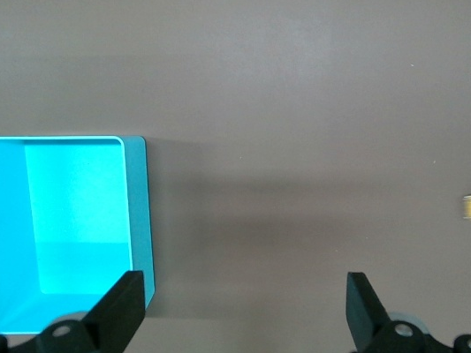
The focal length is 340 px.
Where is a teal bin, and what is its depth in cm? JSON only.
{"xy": [66, 212], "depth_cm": 62.0}
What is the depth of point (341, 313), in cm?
63.8
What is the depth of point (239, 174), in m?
0.602
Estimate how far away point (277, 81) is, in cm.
57.3
